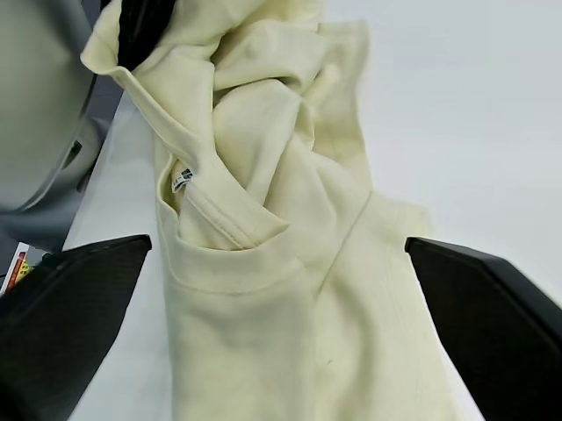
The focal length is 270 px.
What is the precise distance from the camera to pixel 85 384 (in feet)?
0.218

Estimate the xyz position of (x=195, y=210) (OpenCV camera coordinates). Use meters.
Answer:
(-0.037, -0.007, 0.118)

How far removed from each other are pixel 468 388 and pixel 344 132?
169mm

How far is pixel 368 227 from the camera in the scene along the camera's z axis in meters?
0.162

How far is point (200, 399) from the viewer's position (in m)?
0.124

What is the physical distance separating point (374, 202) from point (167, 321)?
5.49 inches

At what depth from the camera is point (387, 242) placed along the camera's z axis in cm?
15.8

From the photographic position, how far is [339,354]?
133mm

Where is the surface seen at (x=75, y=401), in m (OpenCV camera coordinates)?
(-0.049, 0.042, 0.063)

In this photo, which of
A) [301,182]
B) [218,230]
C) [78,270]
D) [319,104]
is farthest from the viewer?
[319,104]

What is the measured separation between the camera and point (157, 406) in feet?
0.413

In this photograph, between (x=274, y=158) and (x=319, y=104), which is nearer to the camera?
(x=274, y=158)

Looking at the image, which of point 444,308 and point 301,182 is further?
point 301,182

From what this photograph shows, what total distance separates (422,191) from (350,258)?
70 millimetres

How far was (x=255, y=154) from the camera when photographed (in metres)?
0.144

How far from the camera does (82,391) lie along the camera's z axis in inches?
2.59

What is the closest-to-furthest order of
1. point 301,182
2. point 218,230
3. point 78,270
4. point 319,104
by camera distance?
point 78,270, point 218,230, point 301,182, point 319,104

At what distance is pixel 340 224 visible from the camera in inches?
6.34

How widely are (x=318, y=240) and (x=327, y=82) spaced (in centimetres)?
13.9

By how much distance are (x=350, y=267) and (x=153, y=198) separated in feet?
0.452

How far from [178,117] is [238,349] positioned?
11.9 cm

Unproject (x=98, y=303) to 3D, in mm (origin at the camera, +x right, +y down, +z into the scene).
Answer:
(-48, 21, 71)
